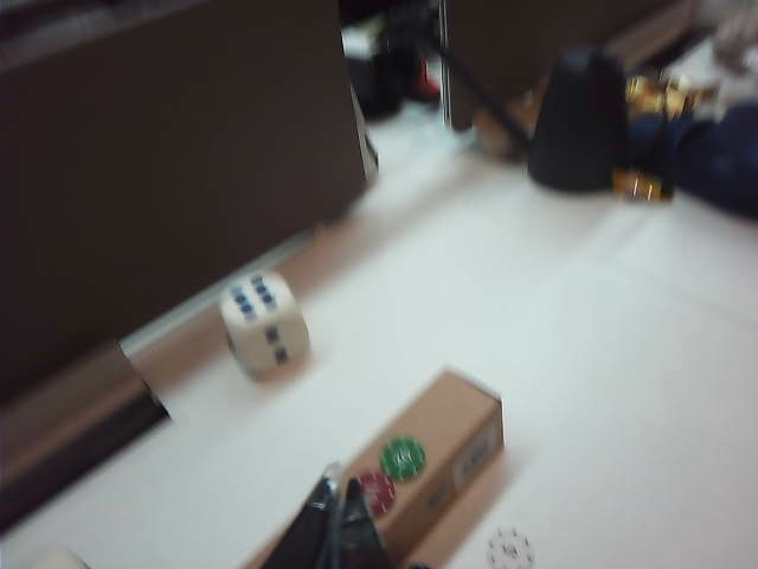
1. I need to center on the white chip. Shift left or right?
right
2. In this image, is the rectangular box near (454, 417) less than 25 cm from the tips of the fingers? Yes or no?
No
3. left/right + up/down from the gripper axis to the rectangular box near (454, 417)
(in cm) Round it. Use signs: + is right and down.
(6, 25)
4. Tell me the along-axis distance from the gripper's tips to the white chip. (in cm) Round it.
23
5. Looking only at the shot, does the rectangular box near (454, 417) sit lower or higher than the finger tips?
Higher
